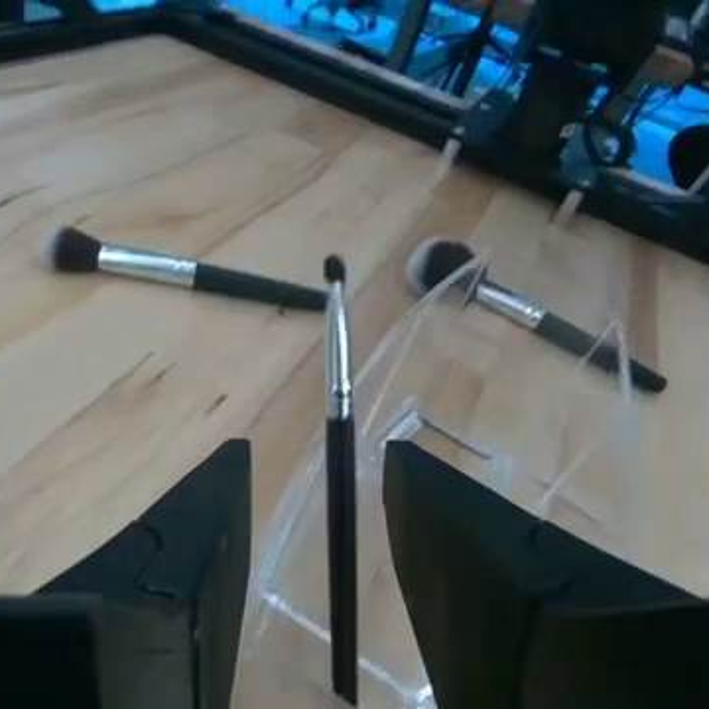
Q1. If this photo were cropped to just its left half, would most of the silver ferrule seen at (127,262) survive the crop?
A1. yes

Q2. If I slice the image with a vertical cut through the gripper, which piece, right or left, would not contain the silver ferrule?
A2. right

